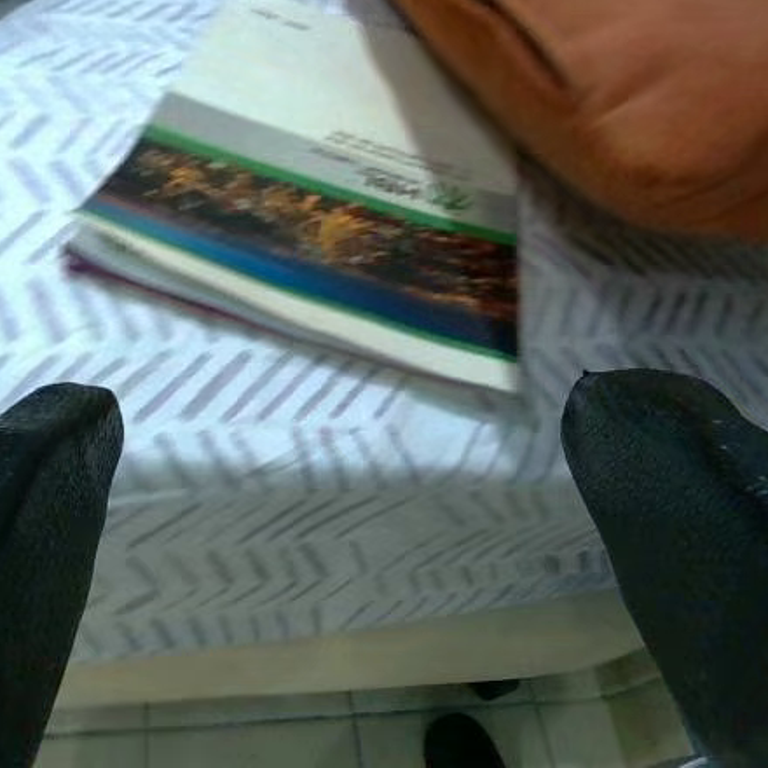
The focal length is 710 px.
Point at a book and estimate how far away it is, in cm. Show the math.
Pixel: (318, 219)
Opposite edges: (148, 118), (515, 236)
Span in pixels = √((515 - 148)² + (236 - 118)²) = 386 px
True span ≈ 19.7 cm
Depth = focal length · true span / span in pixels = 710 · 19.7 / 386 = 36.2 cm
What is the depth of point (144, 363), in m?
0.284
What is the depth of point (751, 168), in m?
0.230
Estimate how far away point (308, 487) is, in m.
0.285
